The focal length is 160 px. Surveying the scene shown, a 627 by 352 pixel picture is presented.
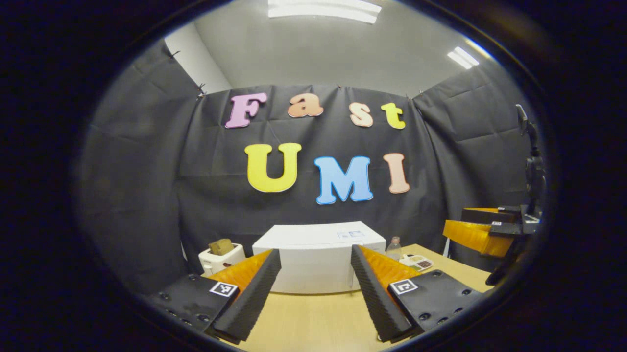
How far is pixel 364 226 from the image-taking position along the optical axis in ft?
2.11

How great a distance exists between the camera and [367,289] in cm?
7.4

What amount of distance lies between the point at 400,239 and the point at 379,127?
948 millimetres

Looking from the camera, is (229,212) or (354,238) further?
(229,212)

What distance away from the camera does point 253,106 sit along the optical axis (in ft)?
3.42

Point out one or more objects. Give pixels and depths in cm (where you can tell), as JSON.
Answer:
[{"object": "clear bottle", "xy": [394, 248]}, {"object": "white toaster", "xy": [221, 260], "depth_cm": 44.5}, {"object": "wooden table", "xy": [303, 318]}, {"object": "white microwave", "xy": [318, 256], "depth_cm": 43.9}]

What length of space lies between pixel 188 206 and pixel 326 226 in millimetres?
861

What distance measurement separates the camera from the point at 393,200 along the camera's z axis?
96.0 cm

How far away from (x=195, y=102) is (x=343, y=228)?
158.5cm

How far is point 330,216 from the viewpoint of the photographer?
0.93 m

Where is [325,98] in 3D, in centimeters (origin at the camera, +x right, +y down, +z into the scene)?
(9.5, -75.4, 112.4)

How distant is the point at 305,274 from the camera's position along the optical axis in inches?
17.18

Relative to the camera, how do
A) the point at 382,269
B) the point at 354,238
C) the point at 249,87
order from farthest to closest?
the point at 249,87, the point at 354,238, the point at 382,269

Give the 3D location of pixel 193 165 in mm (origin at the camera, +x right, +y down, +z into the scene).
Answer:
(-796, -99, 820)

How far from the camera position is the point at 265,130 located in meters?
1.01

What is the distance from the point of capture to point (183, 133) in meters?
0.82

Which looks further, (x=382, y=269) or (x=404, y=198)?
(x=404, y=198)

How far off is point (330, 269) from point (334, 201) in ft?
1.81
